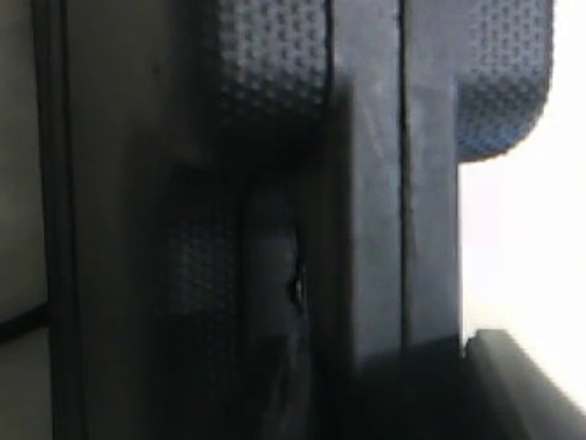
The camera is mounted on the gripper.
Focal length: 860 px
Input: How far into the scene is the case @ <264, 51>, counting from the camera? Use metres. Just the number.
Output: 0.093
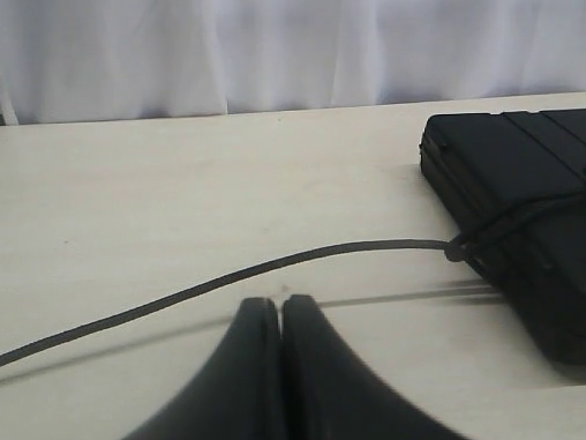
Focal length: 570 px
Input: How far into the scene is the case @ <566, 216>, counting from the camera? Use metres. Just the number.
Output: 0.384
